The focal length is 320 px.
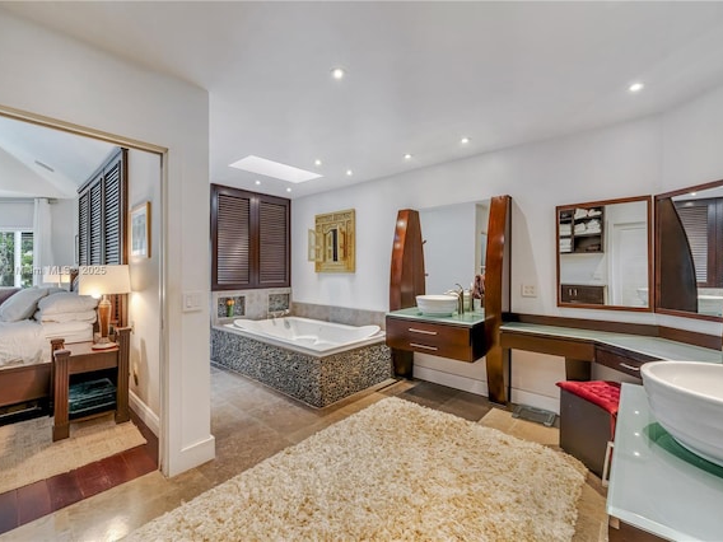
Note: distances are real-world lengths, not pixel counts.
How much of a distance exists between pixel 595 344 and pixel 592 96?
5.55 feet

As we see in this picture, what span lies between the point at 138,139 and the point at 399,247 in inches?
99.0

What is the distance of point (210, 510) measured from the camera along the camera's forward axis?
5.32ft

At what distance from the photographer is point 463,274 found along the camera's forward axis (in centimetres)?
346

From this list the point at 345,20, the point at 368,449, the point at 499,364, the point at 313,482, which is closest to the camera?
the point at 345,20

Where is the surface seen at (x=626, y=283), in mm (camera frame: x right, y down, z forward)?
(2061, 94, 2609)

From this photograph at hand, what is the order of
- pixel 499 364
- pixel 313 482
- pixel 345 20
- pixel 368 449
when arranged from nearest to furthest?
pixel 345 20, pixel 313 482, pixel 368 449, pixel 499 364

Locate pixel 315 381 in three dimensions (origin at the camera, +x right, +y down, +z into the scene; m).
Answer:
(-0.43, 0.99, 2.90)

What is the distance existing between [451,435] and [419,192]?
249 cm

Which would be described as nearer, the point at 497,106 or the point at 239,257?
the point at 497,106

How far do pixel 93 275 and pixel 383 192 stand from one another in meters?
3.05

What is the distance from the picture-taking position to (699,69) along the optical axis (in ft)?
6.28

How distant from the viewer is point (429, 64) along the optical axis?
1.84 metres

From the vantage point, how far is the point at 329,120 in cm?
251

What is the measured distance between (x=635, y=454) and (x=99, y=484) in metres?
2.55

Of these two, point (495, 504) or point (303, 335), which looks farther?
point (303, 335)

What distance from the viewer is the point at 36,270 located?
317 centimetres

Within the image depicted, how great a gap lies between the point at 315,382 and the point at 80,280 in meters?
2.11

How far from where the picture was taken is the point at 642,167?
8.34 ft

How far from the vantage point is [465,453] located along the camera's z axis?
86.9 inches

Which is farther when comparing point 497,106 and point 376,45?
point 497,106

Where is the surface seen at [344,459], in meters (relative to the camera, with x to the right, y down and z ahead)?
(-0.12, 1.22, 2.09)

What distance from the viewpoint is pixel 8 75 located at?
1391 millimetres
